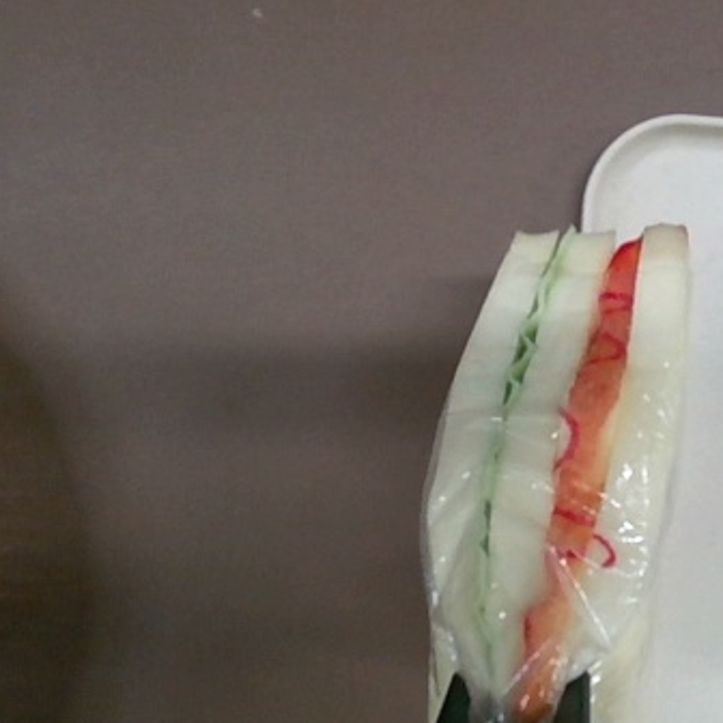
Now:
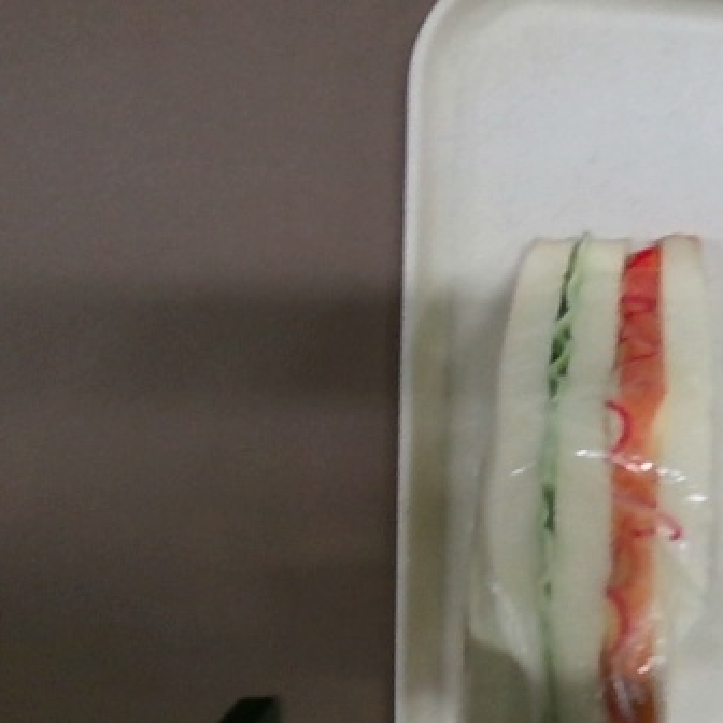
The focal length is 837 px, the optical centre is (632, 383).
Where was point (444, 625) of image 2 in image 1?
hidden
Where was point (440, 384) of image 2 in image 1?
hidden
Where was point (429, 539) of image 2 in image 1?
hidden
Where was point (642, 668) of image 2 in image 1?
moved
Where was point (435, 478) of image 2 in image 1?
hidden
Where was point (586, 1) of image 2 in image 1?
[710, 145]
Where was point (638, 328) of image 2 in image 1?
moved
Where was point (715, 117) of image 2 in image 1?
out of view
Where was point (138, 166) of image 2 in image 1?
[385, 264]
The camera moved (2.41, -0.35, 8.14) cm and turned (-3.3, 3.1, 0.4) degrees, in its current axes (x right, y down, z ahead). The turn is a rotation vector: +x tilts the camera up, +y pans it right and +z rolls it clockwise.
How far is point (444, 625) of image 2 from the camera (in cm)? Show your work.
In image 1: hidden, so can't triangulate
Depth: about 25.3 cm
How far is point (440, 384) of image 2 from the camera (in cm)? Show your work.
In image 1: hidden, so can't triangulate
Depth: about 23.9 cm
